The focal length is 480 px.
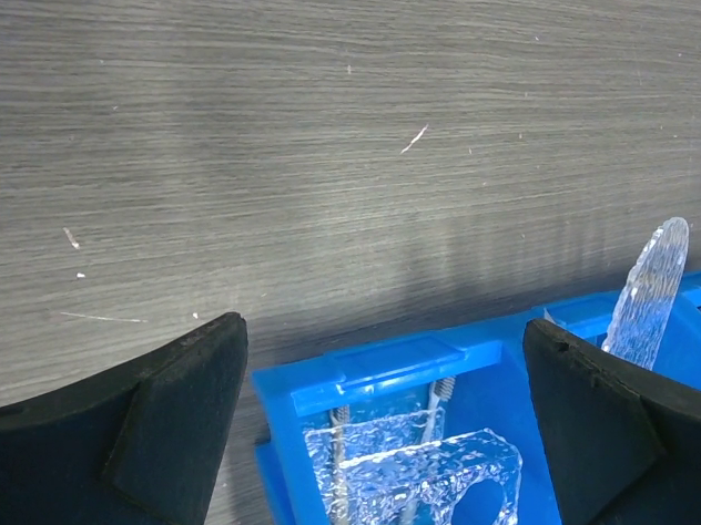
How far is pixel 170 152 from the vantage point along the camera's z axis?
0.238 metres

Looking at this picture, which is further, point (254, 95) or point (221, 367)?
point (254, 95)

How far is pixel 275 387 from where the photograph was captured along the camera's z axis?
237 mm

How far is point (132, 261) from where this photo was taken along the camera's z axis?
24.2 cm

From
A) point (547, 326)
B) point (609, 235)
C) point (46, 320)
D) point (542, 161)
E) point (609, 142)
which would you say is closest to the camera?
point (547, 326)

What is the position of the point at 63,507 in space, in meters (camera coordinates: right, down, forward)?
(-0.040, 0.034, 0.070)

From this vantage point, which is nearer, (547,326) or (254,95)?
(547,326)

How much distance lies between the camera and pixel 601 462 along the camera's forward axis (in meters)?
0.089

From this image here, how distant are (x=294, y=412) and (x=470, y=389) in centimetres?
13.3

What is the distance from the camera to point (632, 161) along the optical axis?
36.8cm

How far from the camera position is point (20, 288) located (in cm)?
22.7

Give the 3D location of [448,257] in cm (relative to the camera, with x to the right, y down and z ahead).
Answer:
(6.6, -0.3, 31.7)

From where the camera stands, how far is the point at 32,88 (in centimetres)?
21.3

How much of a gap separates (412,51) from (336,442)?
0.240m

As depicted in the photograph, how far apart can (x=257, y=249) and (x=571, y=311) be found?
0.213 metres

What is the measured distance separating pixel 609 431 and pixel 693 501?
0.024 m

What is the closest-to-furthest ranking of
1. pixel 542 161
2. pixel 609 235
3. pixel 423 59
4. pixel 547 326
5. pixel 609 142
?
pixel 547 326 < pixel 423 59 < pixel 542 161 < pixel 609 142 < pixel 609 235

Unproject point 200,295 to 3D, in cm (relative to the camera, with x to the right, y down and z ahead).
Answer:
(-7.8, 1.7, 25.9)

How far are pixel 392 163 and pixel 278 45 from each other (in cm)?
8.8

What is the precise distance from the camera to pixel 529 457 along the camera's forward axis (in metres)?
0.265

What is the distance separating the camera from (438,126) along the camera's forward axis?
0.292m

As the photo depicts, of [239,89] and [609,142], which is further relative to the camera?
[609,142]

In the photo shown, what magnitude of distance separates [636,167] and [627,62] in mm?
82
